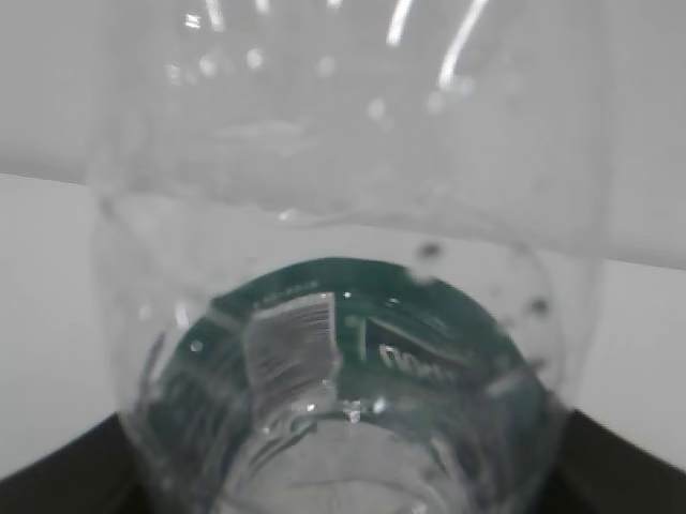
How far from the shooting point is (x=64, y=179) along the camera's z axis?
0.41m

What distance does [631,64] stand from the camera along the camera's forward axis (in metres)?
0.29

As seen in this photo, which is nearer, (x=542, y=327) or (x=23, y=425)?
(x=23, y=425)

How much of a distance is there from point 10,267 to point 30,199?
0.291 ft

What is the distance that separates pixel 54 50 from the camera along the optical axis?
355 millimetres

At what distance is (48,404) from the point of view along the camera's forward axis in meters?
0.21

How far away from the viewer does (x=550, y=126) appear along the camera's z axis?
1.043 feet

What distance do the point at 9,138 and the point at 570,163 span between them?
39.9 cm

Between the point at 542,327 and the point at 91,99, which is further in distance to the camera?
the point at 91,99

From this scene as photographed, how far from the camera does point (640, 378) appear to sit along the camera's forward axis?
0.767 feet

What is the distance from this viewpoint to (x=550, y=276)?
0.30 m

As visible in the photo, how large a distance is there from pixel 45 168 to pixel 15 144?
27mm

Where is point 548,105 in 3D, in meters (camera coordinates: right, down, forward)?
(0.120, -0.078, 0.312)

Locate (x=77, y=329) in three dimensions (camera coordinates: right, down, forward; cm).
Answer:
(-12.4, 4.2, 24.6)

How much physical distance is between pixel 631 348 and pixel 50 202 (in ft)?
1.17

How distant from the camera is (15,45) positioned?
358 millimetres

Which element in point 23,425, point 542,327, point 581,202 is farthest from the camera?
point 581,202

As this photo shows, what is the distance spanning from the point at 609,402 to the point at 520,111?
174mm

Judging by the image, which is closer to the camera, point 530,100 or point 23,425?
point 23,425

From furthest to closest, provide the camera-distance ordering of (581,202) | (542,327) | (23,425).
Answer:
(581,202) > (542,327) > (23,425)

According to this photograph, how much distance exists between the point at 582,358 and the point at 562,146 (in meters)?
0.14

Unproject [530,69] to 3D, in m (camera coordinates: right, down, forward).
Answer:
(0.106, -0.098, 0.305)

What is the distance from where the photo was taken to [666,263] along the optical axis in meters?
0.34
